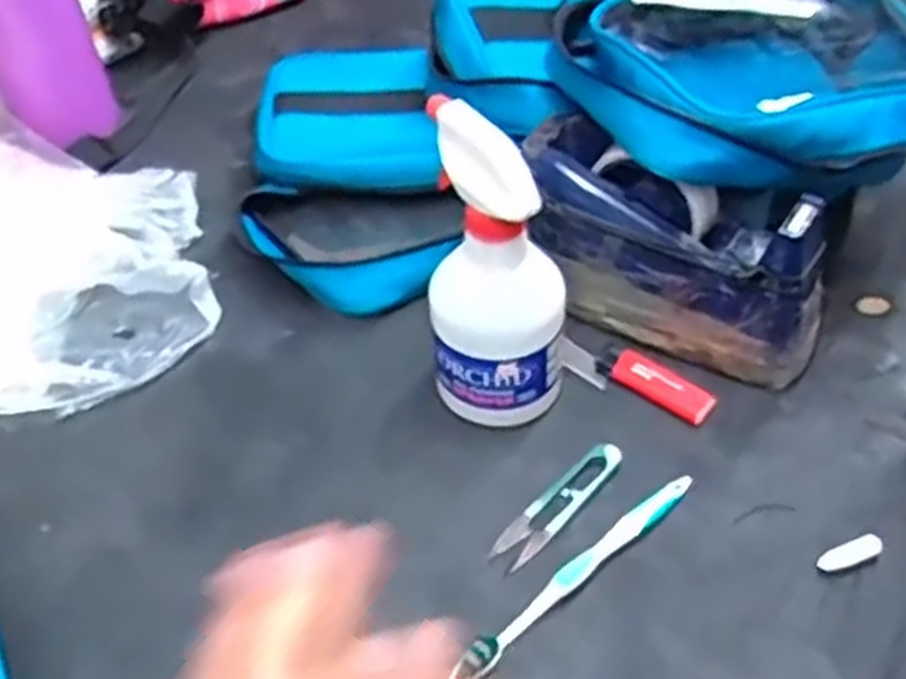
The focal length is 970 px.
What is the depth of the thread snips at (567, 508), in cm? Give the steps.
Opposite edges: (622, 452), (506, 572)
Physical size ≈ 9.6 cm
Size in pixels = √((622 − 506)² + (572 − 452)²) = 167 px
Distance from the camera = focal length × physical size ÷ size in pixels = 970 × 9.6 ÷ 167 = 55.8 cm
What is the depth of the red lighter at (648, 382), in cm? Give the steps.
Opposite edges: (602, 352), (709, 412)
Physical size ≈ 7.9 cm
Size in pixels = √((709 − 602)² + (412 − 352)²) = 123 px
Distance from the camera = focal length × physical size ÷ size in pixels = 970 × 7.9 ÷ 123 = 62.3 cm
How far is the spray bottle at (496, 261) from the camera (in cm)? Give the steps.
Opposite edges: (488, 119), (484, 427)
Physical size ≈ 17.6 cm
Size in pixels = √((488 − 484)² + (427 − 119)²) = 308 px
Distance from the camera = focal length × physical size ÷ size in pixels = 970 × 17.6 ÷ 308 = 55.4 cm
